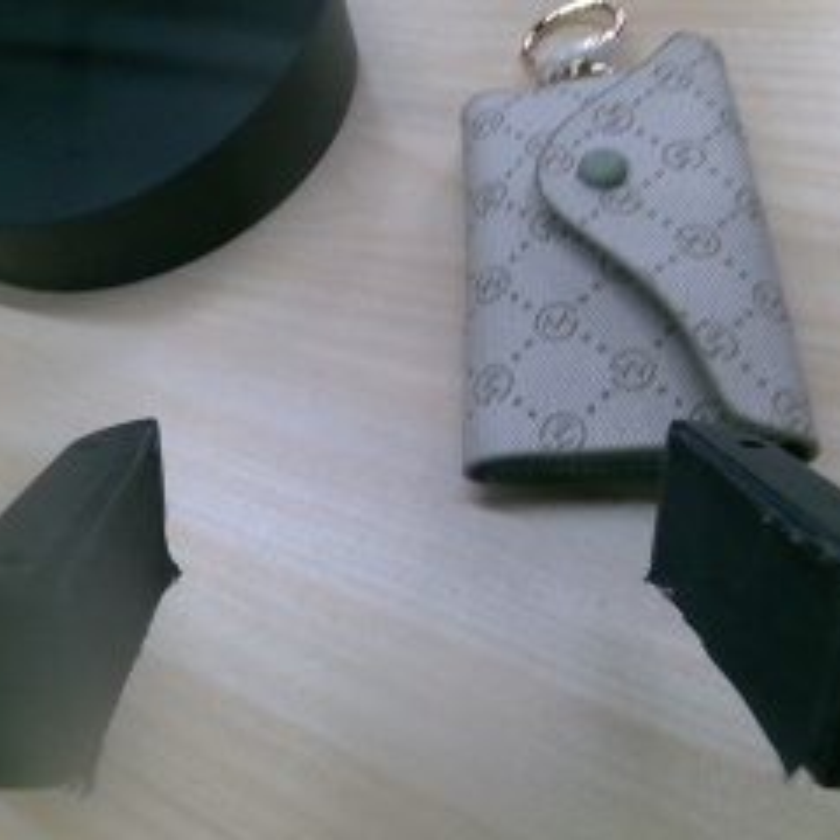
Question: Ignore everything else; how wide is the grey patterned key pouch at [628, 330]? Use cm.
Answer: Width-wise, the grey patterned key pouch at [628, 330] comes in at 6.0 centimetres.

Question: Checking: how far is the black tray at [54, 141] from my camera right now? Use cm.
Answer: The depth of the black tray at [54, 141] is 25.1 centimetres.

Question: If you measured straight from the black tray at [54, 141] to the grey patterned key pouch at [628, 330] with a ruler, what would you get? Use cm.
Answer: Measured in 3D, the distance from the black tray at [54, 141] to the grey patterned key pouch at [628, 330] is 19.7 centimetres.

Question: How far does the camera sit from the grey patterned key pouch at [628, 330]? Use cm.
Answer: From where the picture was taken, the grey patterned key pouch at [628, 330] is about 15.0 centimetres away.

